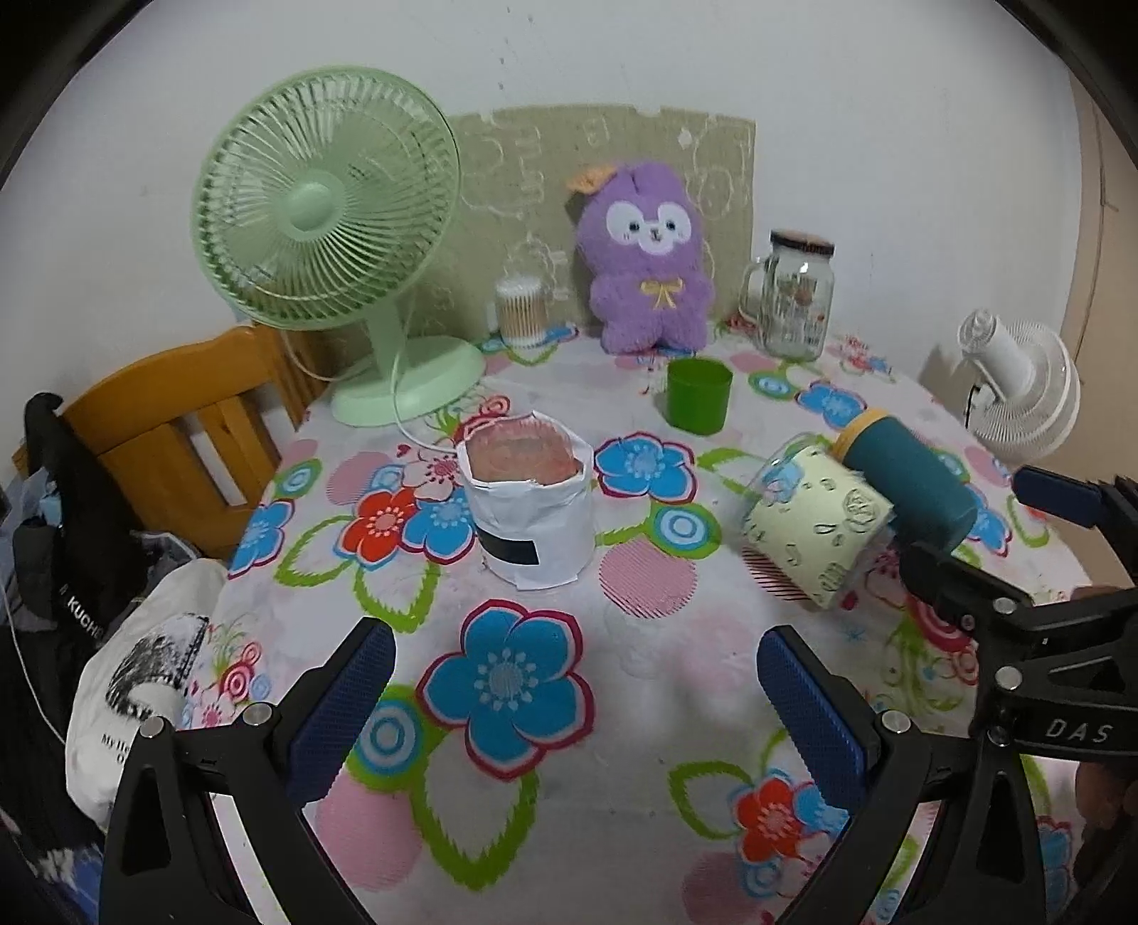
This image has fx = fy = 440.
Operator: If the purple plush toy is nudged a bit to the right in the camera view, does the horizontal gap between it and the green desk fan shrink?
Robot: no
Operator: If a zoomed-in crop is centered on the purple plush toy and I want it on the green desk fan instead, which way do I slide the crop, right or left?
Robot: left
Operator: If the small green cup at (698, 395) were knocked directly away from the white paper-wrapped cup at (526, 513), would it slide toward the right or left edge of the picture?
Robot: right
